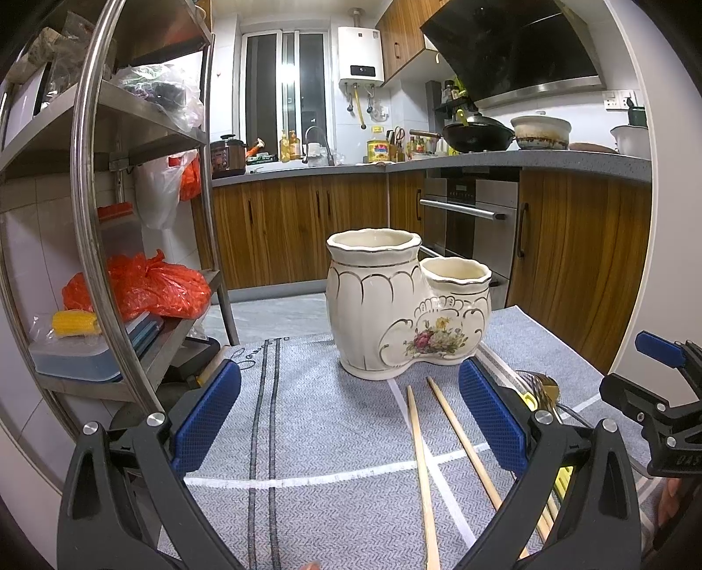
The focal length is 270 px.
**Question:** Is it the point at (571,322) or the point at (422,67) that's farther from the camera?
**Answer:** The point at (422,67)

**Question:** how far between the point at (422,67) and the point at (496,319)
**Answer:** 181.7 cm

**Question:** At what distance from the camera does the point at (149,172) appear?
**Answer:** 65.2 cm

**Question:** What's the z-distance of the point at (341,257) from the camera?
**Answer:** 21.9 cm

